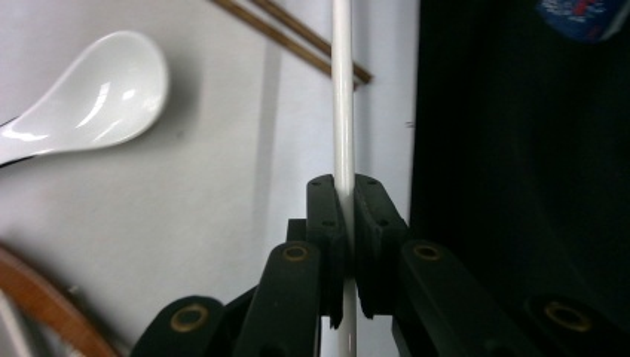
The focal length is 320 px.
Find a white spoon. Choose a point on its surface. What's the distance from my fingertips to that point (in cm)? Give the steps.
Where the fingertips would meet: pixel (342, 200), depth ≈ 11.4 cm
White spoon: pixel (101, 104), depth ≈ 13.4 cm
Forward = object depth - fingertip depth = 13.4 - 11.4 = 2.0 cm
Right of the fingertips ≈ -9.9 cm
Down from the fingertips ≈ -3.9 cm
Distance = √(forward² + right² + down²) = √(2.0² + (-9.9)² + (-3.9)²) = 10.8 cm
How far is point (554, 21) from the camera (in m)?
0.192
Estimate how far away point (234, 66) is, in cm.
15.1
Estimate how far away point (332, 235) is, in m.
0.077
